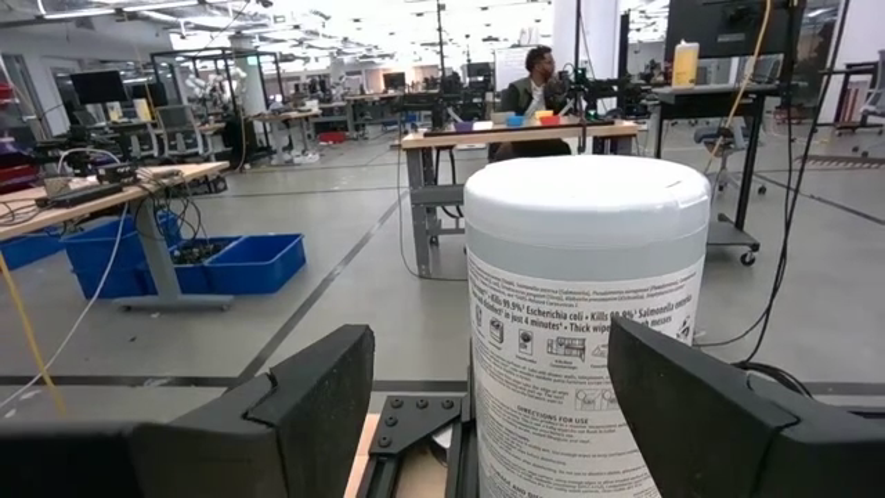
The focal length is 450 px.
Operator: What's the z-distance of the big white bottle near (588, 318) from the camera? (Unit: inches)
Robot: ~6.8 in.
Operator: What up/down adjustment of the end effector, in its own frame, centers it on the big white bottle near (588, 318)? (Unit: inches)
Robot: Down by 1.1 in.
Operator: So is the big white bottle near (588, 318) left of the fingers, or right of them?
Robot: Right.
